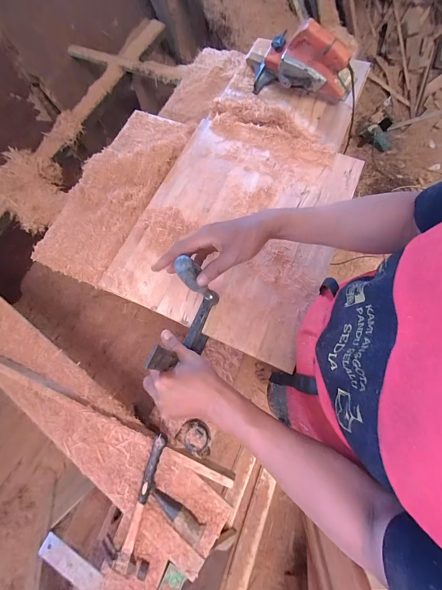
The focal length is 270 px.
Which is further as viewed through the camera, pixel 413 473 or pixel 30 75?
pixel 30 75

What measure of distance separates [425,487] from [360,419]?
0.247ft

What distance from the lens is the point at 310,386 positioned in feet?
1.34

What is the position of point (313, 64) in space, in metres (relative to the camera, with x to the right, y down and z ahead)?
(0.252, -0.636, 0.640)

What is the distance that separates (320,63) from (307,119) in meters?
0.15

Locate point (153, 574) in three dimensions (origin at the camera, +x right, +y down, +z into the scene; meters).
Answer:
(-0.137, 0.574, 0.680)

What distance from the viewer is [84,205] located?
0.70 m

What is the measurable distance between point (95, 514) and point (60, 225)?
3.279 feet

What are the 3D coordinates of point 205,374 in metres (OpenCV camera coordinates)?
(-0.020, 0.109, 0.422)

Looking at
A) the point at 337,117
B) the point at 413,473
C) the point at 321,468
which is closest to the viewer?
the point at 413,473

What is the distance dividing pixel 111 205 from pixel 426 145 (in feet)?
7.69

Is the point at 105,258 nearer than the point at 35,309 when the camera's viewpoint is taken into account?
Yes

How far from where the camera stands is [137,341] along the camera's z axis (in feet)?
4.23

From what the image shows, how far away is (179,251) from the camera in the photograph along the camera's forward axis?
1.185 feet

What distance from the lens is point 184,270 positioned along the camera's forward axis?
1.145ft

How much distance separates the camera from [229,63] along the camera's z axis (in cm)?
93.3

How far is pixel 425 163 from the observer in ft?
5.76

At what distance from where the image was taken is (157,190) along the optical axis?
2.164 ft

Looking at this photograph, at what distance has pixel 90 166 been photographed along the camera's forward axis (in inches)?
28.03

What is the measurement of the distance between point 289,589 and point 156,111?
215.3 centimetres

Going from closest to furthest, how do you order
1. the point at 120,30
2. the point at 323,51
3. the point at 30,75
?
the point at 323,51
the point at 30,75
the point at 120,30

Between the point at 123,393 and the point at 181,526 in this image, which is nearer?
the point at 181,526

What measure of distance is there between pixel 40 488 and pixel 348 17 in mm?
3184
